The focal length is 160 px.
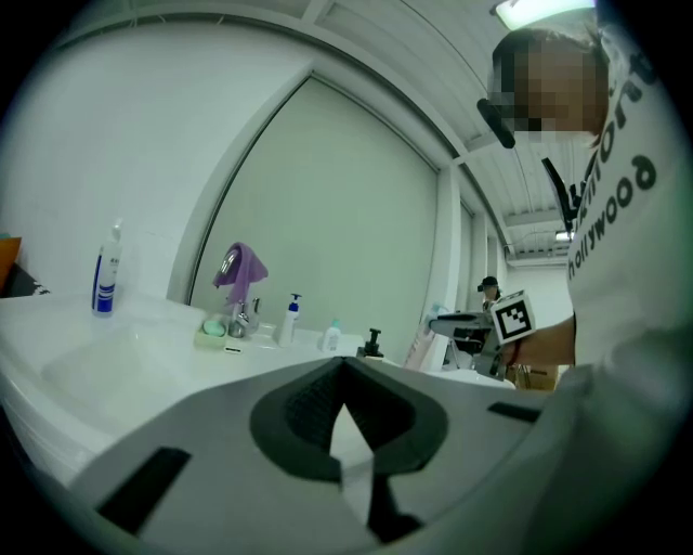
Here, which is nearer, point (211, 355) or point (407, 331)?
point (211, 355)

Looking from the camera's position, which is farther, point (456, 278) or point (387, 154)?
point (456, 278)

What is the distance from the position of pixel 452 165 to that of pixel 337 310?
1.963 m

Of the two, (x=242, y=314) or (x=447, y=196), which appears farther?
(x=447, y=196)

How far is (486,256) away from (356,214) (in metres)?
2.007

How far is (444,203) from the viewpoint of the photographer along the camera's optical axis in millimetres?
1407

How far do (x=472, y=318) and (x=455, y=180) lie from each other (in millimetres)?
1872

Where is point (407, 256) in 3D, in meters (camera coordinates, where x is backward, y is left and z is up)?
(-1.198, -0.478, 0.161)

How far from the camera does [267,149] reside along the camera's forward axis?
689mm

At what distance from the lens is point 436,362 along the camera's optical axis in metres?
1.187

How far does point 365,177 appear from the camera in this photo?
3.289 feet

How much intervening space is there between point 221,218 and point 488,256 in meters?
3.485

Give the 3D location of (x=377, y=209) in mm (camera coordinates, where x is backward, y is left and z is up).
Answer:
(-1046, -217, 458)

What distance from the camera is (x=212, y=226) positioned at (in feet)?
1.920

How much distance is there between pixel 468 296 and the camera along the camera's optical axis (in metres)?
1.816

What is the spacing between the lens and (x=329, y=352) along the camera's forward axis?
55.8cm

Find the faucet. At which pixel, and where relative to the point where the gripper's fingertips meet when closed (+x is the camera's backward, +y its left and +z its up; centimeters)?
(237, 326), offset (-32.0, 33.2, -9.6)

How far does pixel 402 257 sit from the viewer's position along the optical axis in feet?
3.831
